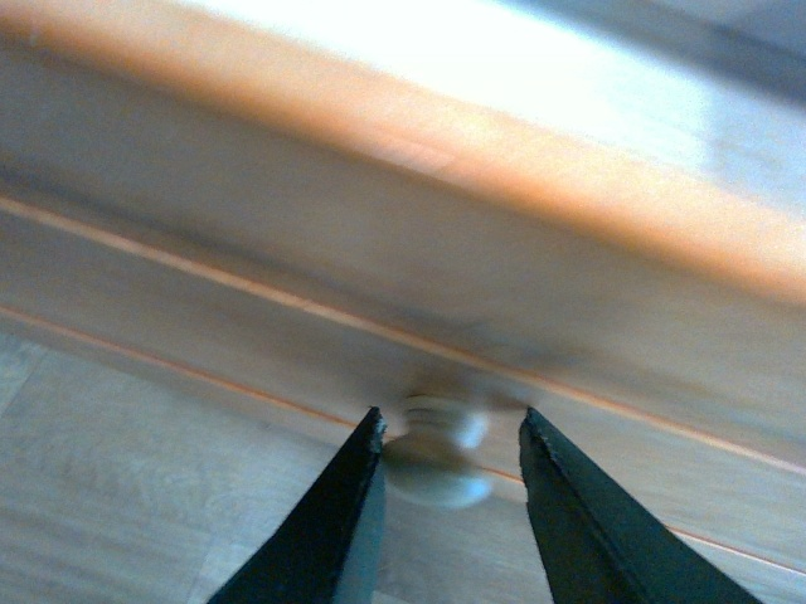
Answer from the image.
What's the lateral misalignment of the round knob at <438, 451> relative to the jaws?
About 2 mm left, I think.
